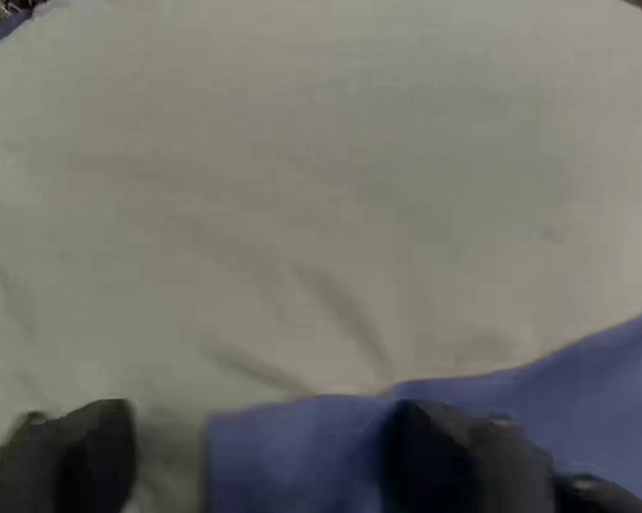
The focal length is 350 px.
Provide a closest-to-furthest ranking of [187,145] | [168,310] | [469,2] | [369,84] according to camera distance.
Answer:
[168,310]
[187,145]
[369,84]
[469,2]

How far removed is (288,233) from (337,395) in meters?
0.064

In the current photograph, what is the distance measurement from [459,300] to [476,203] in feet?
0.165

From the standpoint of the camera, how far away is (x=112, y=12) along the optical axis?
0.358 metres

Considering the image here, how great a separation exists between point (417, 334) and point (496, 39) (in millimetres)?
294

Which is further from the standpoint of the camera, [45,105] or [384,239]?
[45,105]

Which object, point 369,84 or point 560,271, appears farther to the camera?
point 369,84

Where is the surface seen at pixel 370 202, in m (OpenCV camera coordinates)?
(0.021, -0.023, 0.146)

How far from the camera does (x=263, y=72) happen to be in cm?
20.9

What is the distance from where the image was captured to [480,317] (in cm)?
11.9

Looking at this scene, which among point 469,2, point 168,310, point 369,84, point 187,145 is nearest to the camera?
point 168,310

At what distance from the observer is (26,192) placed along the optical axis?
0.150 m

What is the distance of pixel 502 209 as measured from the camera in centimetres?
14.7

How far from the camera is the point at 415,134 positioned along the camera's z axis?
6.80 inches

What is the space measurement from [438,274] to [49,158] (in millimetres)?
223

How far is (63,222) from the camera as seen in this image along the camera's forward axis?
5.45 inches

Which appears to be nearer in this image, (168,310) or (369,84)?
(168,310)

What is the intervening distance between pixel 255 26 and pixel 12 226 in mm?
253

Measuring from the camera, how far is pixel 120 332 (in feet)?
0.363

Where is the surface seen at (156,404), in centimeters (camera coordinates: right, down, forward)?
(-5.1, 4.9, 9.8)

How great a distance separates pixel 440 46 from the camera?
9.43 inches

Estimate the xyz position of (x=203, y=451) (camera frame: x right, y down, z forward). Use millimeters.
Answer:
(-33, 60, 92)
